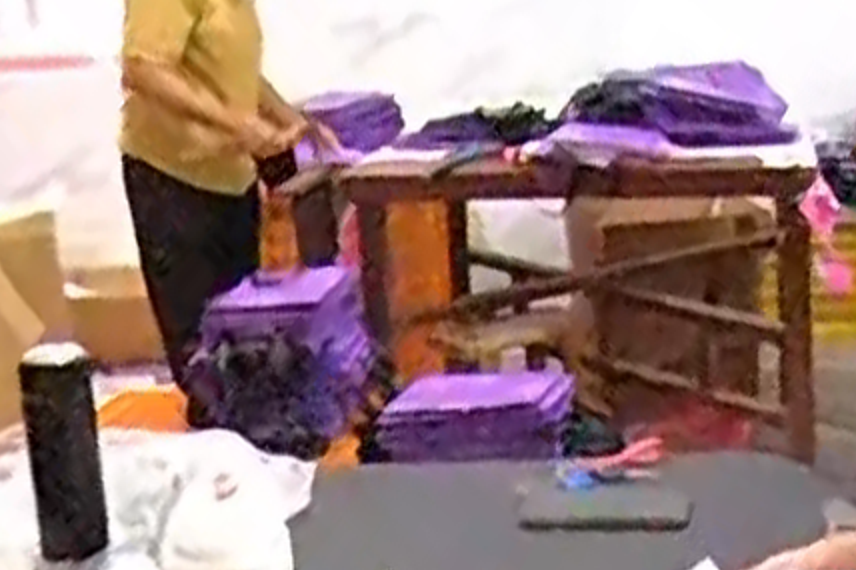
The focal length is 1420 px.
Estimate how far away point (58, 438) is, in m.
1.310
